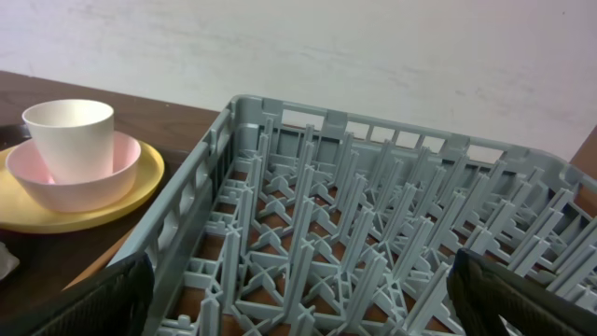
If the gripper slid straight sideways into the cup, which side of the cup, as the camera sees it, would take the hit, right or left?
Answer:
right
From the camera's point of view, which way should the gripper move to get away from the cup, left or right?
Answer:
right
